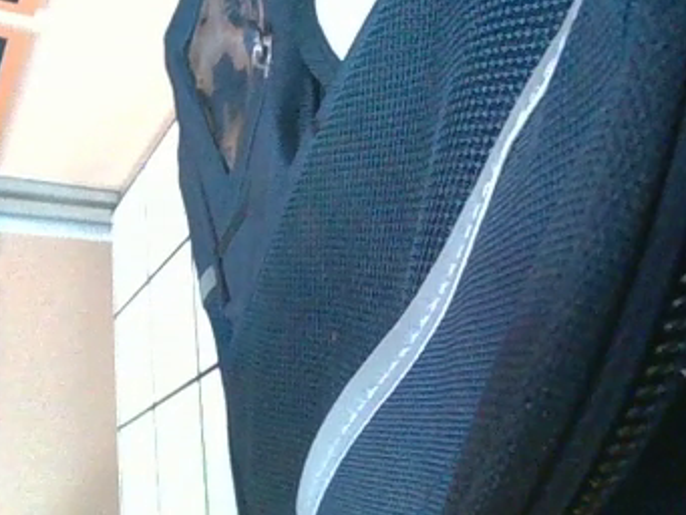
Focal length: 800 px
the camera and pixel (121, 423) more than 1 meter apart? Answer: no
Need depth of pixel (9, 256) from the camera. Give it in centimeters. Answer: 77.7 centimeters from the camera.
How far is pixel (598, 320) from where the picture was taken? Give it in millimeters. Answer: I'd estimate 64 millimeters.
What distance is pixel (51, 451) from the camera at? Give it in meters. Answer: Estimated at 0.730 meters.
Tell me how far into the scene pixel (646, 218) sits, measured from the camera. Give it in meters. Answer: Somewhere near 0.063 meters.
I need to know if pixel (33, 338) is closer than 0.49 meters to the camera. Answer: no
